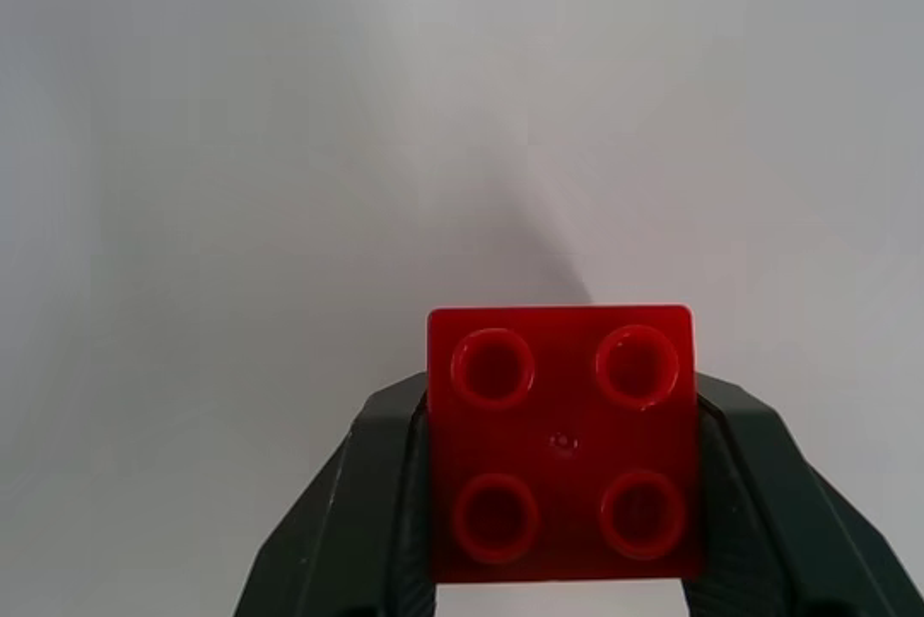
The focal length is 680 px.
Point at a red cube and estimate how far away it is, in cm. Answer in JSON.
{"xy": [564, 412], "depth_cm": 7.8}
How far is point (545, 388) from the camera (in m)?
0.08
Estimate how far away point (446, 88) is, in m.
0.13
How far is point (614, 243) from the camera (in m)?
0.12
